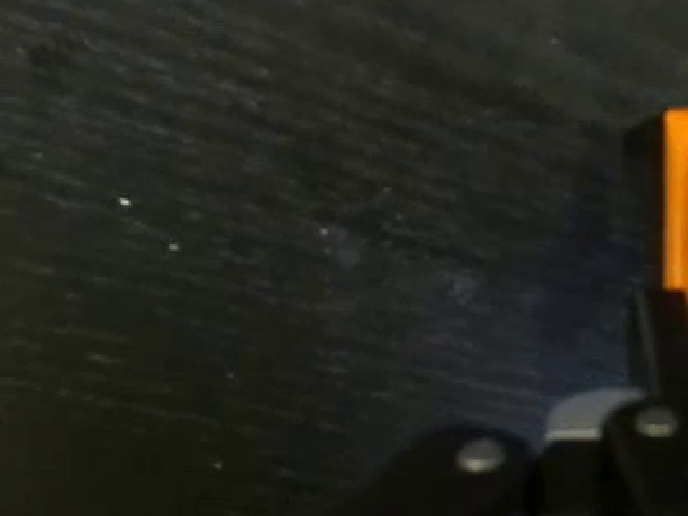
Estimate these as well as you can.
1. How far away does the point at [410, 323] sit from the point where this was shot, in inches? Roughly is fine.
9 in
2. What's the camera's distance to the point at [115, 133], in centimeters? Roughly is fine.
24 cm
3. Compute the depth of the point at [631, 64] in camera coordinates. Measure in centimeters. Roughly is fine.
21 cm
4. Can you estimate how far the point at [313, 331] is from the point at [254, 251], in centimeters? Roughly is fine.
2 cm
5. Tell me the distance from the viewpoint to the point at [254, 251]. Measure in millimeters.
238 mm
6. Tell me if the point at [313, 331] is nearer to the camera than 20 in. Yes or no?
yes
